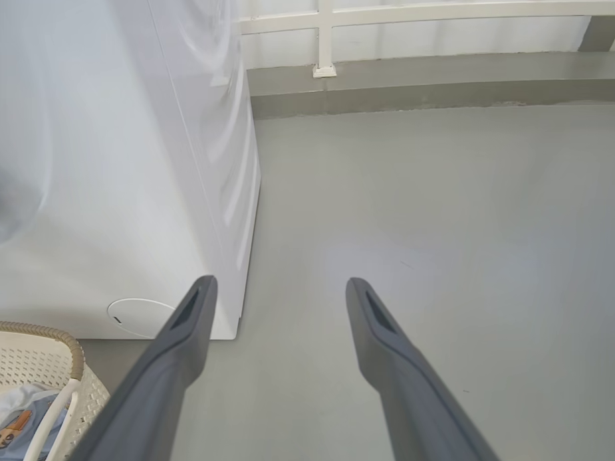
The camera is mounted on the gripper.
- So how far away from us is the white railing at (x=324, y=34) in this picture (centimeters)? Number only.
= 87.3
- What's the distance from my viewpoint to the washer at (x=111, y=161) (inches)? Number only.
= 9.3
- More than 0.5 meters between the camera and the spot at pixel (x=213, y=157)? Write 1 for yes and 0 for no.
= 0
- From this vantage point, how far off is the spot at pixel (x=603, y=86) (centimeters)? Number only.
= 93.6
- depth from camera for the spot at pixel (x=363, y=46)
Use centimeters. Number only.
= 103.2
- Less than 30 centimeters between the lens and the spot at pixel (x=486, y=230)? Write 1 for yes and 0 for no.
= 0
